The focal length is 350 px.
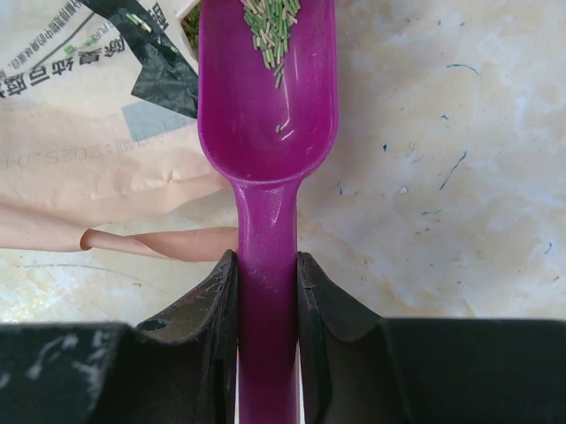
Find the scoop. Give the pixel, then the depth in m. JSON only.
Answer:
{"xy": [267, 132], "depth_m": 0.155}

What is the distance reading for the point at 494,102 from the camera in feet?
0.604

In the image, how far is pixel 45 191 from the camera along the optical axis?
0.146m

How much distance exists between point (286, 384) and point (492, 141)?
162mm

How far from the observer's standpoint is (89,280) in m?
0.224

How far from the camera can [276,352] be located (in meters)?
0.129

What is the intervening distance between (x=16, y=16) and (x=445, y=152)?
0.229m

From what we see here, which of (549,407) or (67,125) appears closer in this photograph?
(549,407)

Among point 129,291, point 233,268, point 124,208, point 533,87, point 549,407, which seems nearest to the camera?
point 549,407

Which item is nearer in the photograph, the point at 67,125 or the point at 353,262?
the point at 67,125

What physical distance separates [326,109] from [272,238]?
0.194ft

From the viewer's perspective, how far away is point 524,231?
0.186 meters

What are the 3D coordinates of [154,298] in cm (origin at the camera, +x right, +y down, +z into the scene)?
(-8.1, 5.3, 21.8)

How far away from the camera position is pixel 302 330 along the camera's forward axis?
11.9 centimetres

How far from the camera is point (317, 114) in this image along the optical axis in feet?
0.485

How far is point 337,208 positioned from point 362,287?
0.158 feet

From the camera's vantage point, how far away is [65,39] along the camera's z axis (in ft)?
0.560

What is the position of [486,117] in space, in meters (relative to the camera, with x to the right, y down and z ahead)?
(0.110, -0.052, 0.185)
